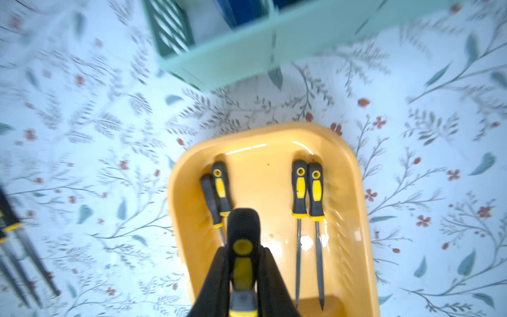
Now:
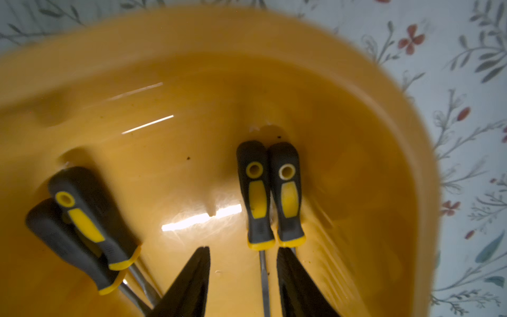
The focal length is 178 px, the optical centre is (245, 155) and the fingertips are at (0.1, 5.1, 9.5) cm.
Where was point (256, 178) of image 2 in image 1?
[301, 175]
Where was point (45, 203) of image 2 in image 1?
[207, 174]
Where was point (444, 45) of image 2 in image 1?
[397, 126]
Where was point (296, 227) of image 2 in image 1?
[319, 209]
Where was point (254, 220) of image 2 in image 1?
[297, 199]
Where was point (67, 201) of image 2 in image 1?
[218, 174]
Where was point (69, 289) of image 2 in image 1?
[200, 221]
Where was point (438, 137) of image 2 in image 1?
[404, 172]
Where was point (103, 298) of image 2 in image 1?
[213, 230]
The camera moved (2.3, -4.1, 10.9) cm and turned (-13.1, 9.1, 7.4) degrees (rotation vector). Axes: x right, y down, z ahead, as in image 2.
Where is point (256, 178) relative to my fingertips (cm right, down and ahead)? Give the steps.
In image 1: (301, 175)
Lens distortion: small
Corrected for the turn = (301, 175) rotated by (13.1, -9.1, -7.4) degrees = (271, 129)
Disparity in y = 129 - 178 = -49 px
Pixels from centre = 129 - 155 = -26 px
Depth = (focal length * move down - pixels from centre * move ahead) / disparity = (178 * (-4.1) - (-26) * 10.9) / (-49) = (-729.8 - (-283.4)) / (-49) = -446.4 / (-49) = 9.1 cm
Right of the camera = (x - centre x) * depth / focal length = (256 - 245) * 9.1 / 178 = 0.6 cm
Down from the camera = (y - centre y) * depth / focal length = (178 - 155) * 9.1 / 178 = 1.2 cm
From the fingertips = (right, down, depth) - fingertips = (0.6, 1.2, 9.1) - (0.1, 5.1, 9.5) = (0.5, -3.9, -0.4) cm
Would the fingertips close on that exact spot? no
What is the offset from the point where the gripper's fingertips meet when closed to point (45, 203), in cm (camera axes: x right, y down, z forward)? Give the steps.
In image 1: (207, 174)
Lens distortion: small
Corrected for the turn = (207, 174) rotated by (13.1, -9.1, -7.4) degrees = (176, 140)
Disparity in x = 176 - 45 = 131 px
Pixels from centre = 176 - 245 = -69 px
Depth = (focal length * move right - pixels from centre * move ahead) / disparity = (178 * 2.3 - (-69) * 10.9) / 131 = (409.4 - (-752.1)) / 131 = 1161.5 / 131 = 8.9 cm
Right of the camera = (x - centre x) * depth / focal length = (45 - 245) * 8.9 / 178 = -10.0 cm
Down from the camera = (y - centre y) * depth / focal length = (203 - 155) * 8.9 / 178 = 2.4 cm
From the fingertips = (right, down, depth) - fingertips = (-10.0, 2.4, 8.9) - (0.1, 5.1, 9.5) = (-10.1, -2.7, -0.6) cm
Would the fingertips close on that exact spot? no
